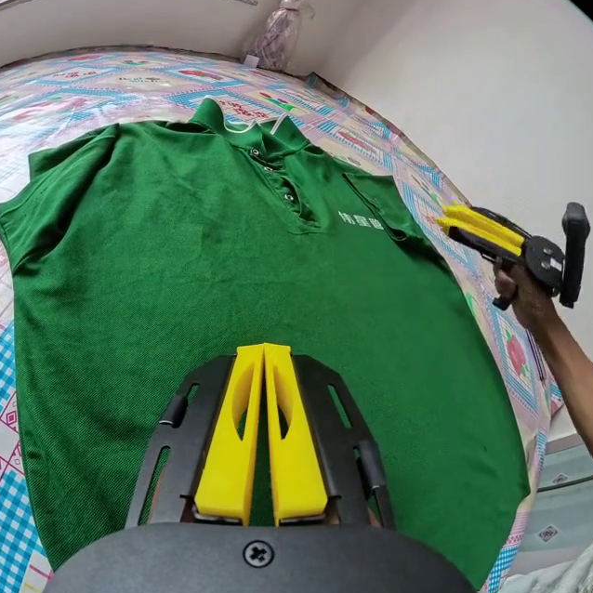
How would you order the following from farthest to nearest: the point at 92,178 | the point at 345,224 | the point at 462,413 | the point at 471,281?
1. the point at 471,281
2. the point at 345,224
3. the point at 462,413
4. the point at 92,178

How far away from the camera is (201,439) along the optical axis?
0.068 meters

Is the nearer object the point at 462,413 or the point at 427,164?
the point at 462,413

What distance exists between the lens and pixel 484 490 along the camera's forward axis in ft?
0.708

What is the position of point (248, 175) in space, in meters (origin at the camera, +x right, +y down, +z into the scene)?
(-0.059, -0.164, 0.332)

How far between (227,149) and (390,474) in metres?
0.420

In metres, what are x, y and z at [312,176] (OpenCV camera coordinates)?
(0.029, -0.199, 0.415)

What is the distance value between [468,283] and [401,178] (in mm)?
364

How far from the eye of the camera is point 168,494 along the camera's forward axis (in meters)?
0.049

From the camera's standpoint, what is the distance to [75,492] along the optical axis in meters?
0.078

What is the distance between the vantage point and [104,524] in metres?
0.075

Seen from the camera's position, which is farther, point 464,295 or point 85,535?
point 464,295

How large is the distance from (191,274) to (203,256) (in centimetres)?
2.4

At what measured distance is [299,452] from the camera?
68 millimetres

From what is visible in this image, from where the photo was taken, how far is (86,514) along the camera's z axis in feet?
0.241

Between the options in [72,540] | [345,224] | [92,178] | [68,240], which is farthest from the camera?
[345,224]

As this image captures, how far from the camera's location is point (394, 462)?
0.186 metres

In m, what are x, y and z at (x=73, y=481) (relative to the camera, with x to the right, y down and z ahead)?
(-0.118, 0.092, 0.080)

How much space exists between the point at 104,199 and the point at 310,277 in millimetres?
217

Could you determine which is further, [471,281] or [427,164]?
[427,164]

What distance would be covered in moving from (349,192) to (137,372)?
43.0cm

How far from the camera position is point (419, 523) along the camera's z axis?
160 mm

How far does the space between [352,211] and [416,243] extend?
4.98 inches
